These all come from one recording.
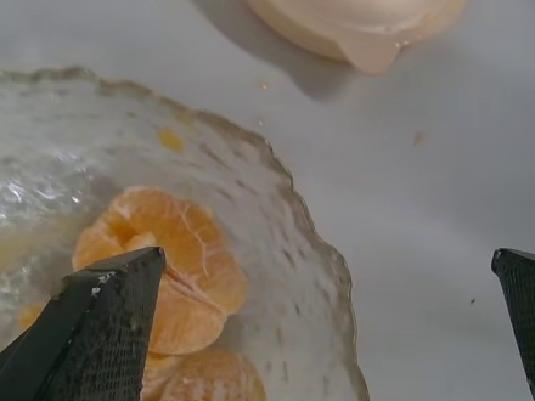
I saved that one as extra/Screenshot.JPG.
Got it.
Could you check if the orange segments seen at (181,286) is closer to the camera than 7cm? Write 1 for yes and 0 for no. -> 0
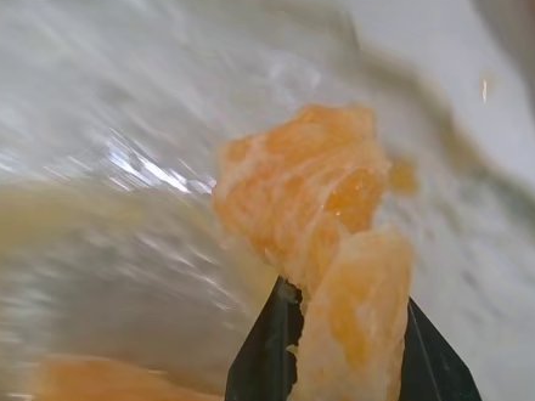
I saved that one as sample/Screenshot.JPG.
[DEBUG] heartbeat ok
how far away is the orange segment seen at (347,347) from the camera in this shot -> ~5.9cm
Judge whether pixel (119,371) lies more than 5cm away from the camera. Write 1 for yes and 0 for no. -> 1
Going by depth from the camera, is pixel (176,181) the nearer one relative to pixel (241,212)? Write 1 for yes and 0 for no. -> 0
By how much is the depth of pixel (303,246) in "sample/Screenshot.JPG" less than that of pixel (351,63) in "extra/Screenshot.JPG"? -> 13.5cm
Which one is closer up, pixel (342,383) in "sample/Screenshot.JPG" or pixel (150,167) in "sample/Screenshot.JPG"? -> Pixel (342,383) in "sample/Screenshot.JPG"
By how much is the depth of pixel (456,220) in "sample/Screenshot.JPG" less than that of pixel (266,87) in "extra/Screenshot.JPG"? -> 8.0cm
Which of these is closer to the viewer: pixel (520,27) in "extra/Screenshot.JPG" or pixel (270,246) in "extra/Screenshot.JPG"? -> Pixel (270,246) in "extra/Screenshot.JPG"
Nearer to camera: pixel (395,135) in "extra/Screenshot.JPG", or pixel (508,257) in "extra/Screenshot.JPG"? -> Pixel (508,257) in "extra/Screenshot.JPG"
